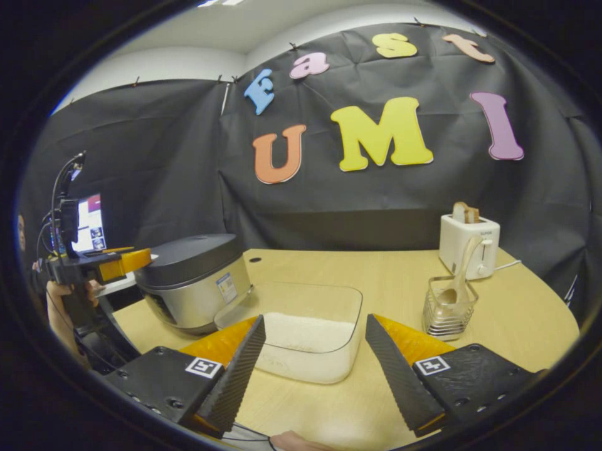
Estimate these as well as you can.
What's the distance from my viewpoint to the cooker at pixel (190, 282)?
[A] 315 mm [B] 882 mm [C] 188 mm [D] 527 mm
A
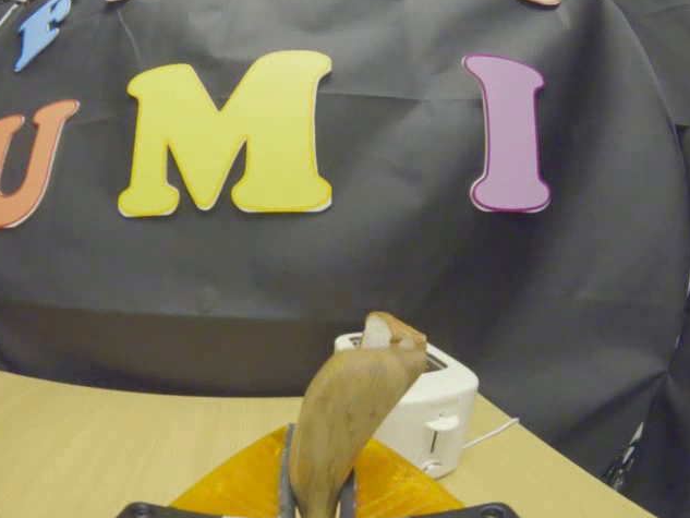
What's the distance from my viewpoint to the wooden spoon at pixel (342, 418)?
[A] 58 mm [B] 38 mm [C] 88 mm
C
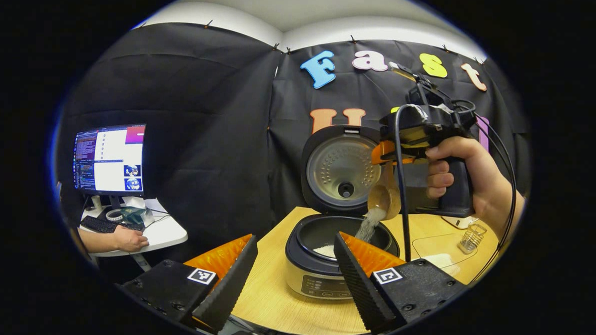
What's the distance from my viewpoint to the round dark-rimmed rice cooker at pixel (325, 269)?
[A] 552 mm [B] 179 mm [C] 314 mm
B
